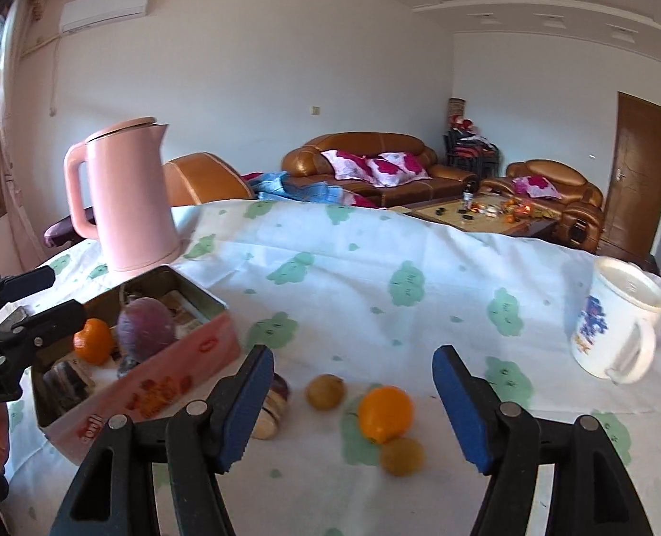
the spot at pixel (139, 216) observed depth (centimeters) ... 35.3
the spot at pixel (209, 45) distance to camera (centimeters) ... 181.3
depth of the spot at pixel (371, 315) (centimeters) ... 29.0
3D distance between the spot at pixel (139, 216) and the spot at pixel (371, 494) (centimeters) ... 42.6
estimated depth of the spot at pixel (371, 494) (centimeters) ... 13.3
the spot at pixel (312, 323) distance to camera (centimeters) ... 28.1
